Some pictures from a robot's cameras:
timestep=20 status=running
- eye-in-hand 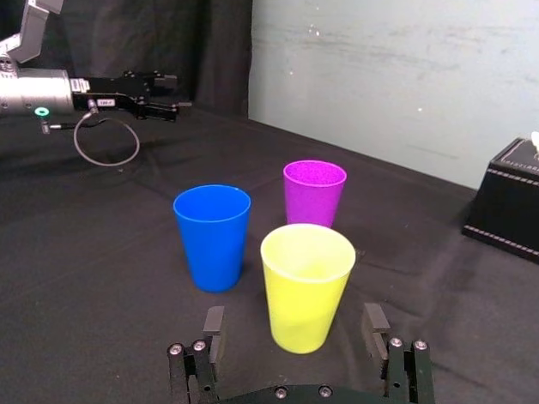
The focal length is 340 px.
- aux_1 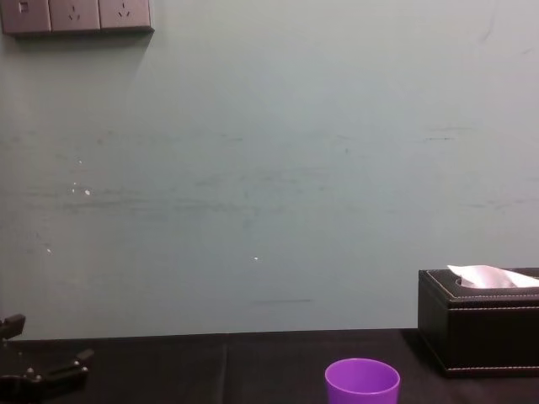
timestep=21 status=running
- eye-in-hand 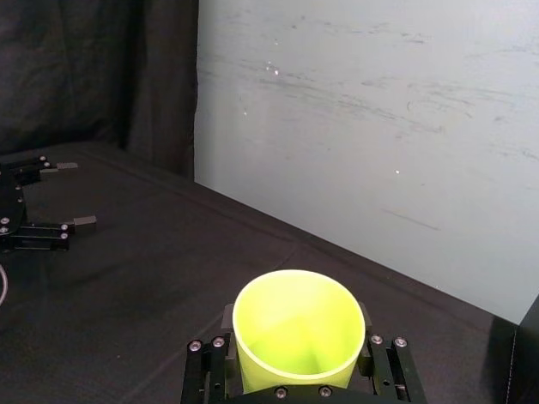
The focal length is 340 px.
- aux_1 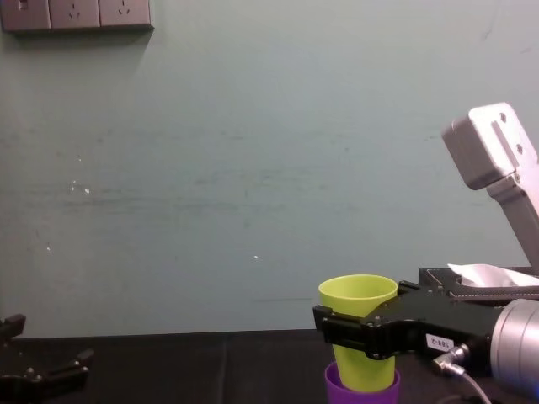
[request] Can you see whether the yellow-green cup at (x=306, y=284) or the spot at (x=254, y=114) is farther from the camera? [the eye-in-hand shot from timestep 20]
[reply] The spot at (x=254, y=114).
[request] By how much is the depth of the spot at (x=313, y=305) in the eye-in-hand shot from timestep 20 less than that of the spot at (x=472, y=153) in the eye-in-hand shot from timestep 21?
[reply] 14.0 in.
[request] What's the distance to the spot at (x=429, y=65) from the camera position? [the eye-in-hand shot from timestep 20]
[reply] 28.8 in.
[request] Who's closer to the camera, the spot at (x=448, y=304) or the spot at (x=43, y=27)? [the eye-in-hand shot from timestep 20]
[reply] The spot at (x=448, y=304).
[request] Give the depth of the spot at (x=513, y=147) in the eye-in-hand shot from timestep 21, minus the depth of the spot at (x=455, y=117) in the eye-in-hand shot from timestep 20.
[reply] -7.6 in.
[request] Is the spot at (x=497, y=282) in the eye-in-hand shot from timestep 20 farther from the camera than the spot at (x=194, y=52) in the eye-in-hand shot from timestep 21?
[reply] No.
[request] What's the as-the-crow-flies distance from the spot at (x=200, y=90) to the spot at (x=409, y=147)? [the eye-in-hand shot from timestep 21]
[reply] 22.2 in.
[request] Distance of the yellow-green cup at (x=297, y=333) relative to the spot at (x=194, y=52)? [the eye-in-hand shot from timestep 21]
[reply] 28.6 in.
